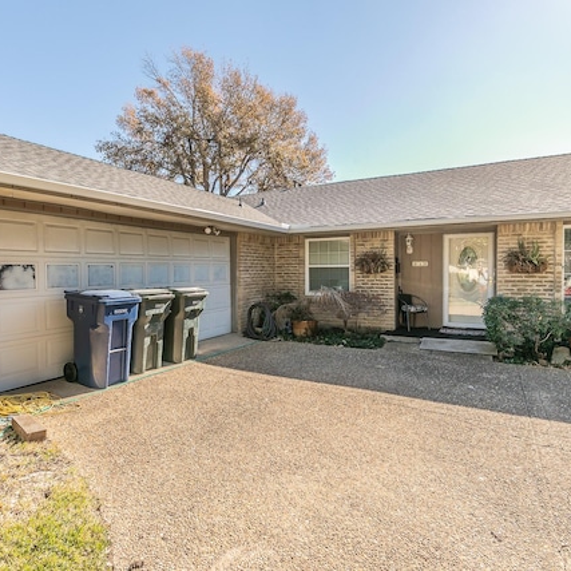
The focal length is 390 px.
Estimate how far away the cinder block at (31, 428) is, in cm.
361.1
